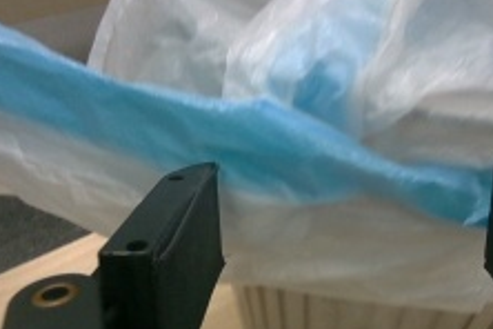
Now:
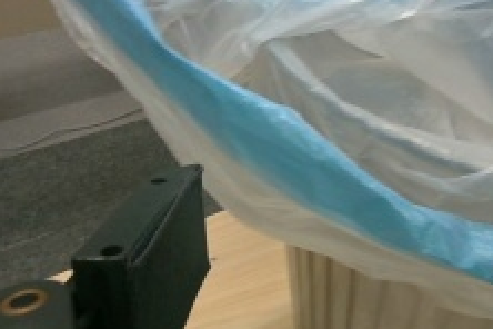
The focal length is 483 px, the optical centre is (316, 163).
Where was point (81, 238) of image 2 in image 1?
[32, 249]
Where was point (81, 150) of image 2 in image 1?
hidden
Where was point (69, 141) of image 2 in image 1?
hidden
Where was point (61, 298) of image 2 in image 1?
on the gripper
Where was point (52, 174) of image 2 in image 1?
out of view
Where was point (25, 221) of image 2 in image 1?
out of view
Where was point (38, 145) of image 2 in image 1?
out of view
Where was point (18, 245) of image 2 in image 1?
out of view
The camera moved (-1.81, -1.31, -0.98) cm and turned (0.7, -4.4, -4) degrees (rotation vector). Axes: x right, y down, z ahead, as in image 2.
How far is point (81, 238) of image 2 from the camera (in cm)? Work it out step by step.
Match in image 1: (32, 249)
Lens distortion: small
With the camera's turn undone = (32, 249) rotated by (-0.7, 4.4, 4) degrees = (74, 233)
Disparity in x = 74 − 81 = -7 px, too small to triangulate
Depth ≈ 118.4 cm
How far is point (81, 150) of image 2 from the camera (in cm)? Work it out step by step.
Match in image 1: hidden, so can't triangulate
Depth ≈ 143.0 cm
